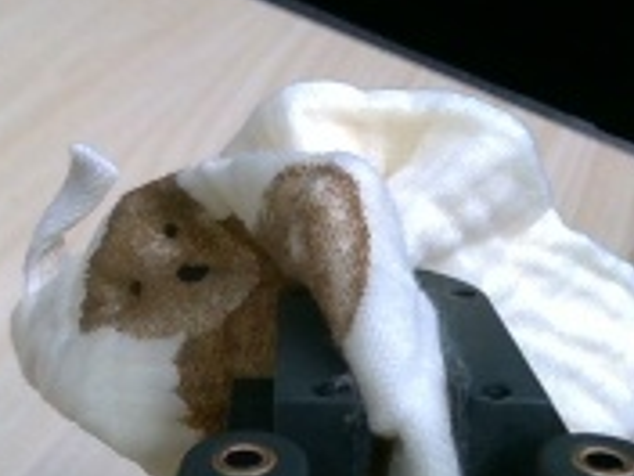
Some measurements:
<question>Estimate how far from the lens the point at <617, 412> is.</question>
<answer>11.2cm</answer>
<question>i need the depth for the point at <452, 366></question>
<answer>8.7cm</answer>
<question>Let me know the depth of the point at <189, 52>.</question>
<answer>40.6cm</answer>
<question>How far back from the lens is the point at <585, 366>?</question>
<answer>11.5cm</answer>
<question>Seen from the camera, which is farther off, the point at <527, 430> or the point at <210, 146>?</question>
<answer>the point at <210, 146></answer>
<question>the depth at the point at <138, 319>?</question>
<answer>12.1cm</answer>
